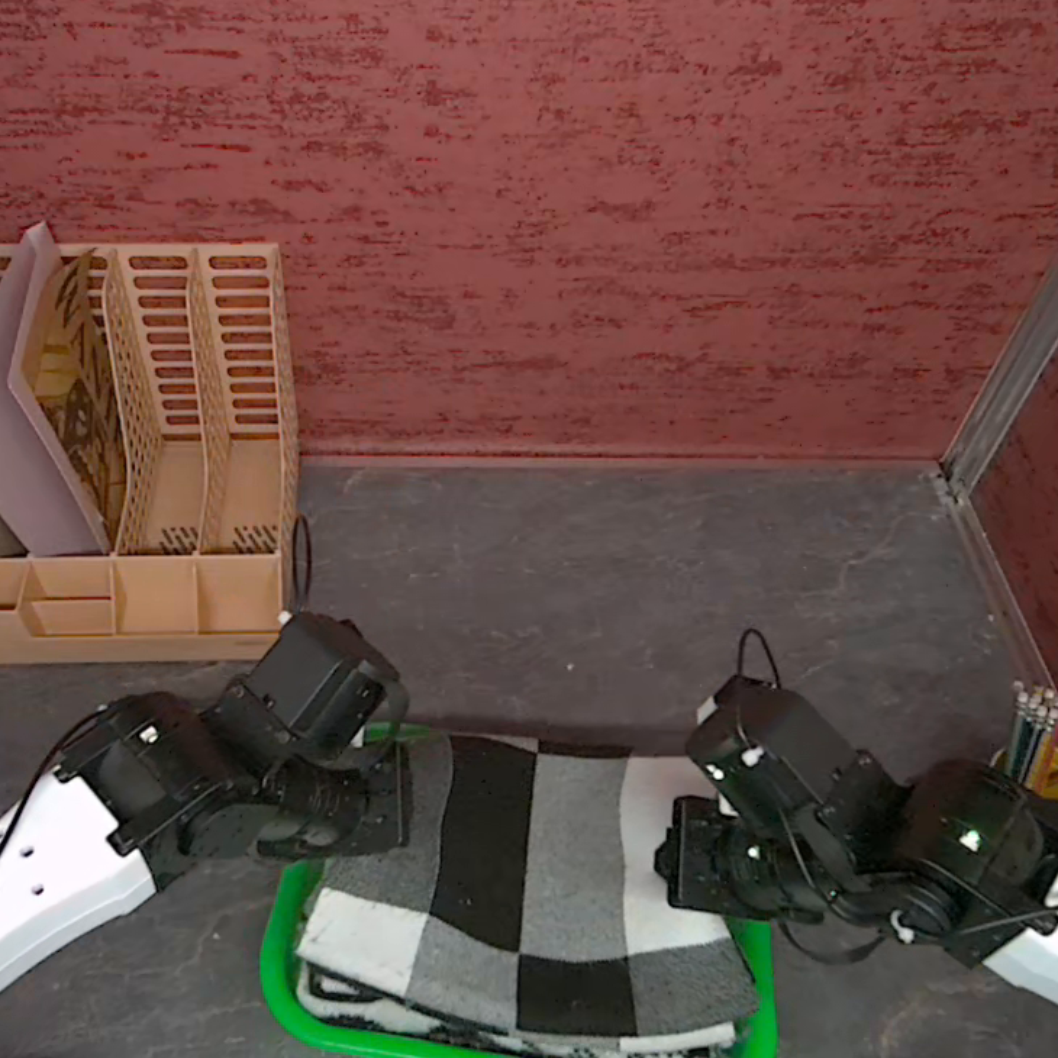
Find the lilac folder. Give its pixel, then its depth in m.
(18, 477), 0.970 m
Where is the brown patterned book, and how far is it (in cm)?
(71, 364), 102.6 cm
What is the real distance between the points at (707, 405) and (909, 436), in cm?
25.2
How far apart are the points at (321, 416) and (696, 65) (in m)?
0.541
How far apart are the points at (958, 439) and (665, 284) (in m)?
0.438
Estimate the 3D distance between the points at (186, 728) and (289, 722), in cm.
5.3
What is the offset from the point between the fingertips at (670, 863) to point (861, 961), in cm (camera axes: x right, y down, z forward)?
7.1, 1.2, -14.8
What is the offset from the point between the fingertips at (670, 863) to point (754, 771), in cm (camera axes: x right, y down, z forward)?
-0.3, -10.2, -19.0
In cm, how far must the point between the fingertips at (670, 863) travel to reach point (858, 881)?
23.6
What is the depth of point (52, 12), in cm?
87.3
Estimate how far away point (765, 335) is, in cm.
113.2
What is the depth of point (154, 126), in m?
0.948
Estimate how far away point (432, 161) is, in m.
0.976
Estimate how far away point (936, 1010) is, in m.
0.850
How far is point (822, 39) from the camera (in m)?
0.887
